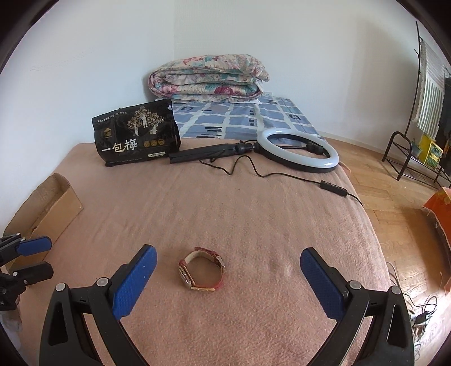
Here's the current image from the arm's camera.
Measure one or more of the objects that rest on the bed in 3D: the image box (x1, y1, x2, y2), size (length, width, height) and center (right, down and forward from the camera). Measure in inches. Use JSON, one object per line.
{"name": "red wristwatch", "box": [178, 247, 225, 291], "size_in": [2.3, 2.2, 0.7], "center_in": [-1.2, 4.4, 7.9]}

